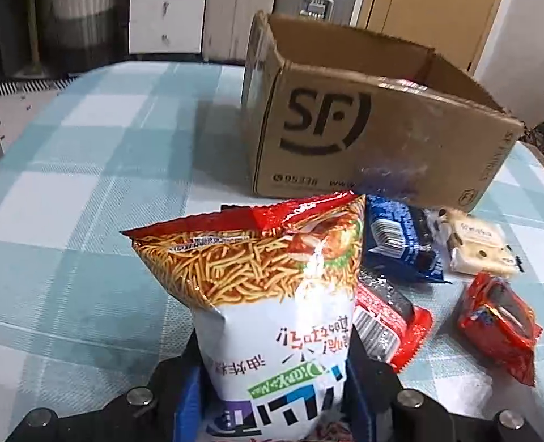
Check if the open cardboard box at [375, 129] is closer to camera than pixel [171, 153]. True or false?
True
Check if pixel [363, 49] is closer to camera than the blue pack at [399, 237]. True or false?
False
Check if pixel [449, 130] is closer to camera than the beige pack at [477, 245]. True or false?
True
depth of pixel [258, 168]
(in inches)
Around 10.9 in
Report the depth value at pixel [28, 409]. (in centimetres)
Around 14.7 cm
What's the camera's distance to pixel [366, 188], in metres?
Around 0.290 m
